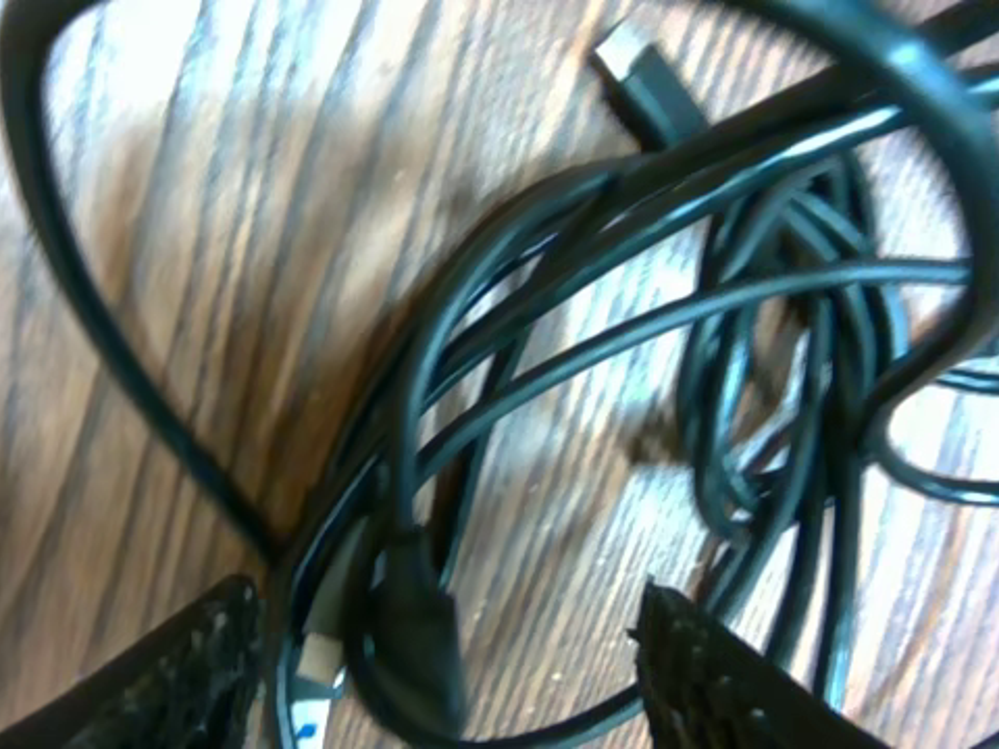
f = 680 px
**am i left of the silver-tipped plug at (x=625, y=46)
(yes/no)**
yes

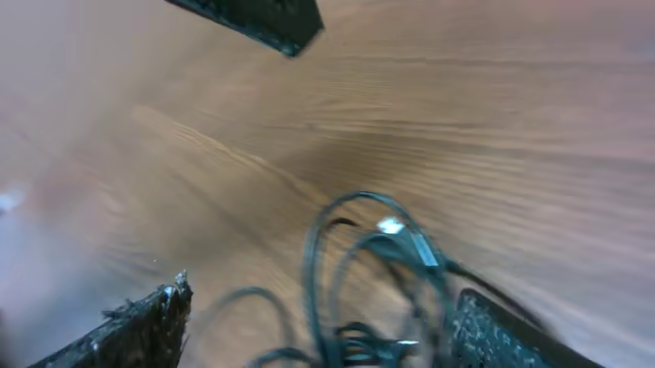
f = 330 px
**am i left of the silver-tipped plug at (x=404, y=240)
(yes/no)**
yes

